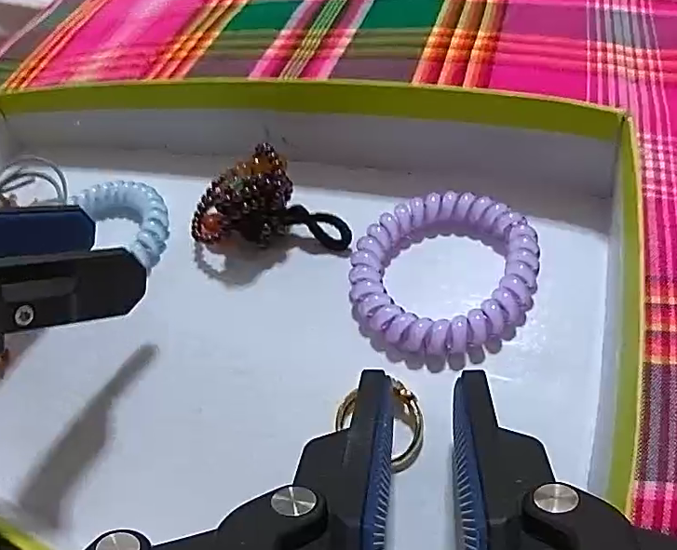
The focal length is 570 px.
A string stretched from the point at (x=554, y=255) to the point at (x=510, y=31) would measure 5 inches.
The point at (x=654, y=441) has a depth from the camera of 5 inches.
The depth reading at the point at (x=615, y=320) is 5 inches.
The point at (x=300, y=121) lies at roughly 7 inches from the camera.
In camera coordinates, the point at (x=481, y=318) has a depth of 6 inches.
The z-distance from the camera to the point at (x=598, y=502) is 3 inches.
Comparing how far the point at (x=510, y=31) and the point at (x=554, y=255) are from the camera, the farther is the point at (x=510, y=31).
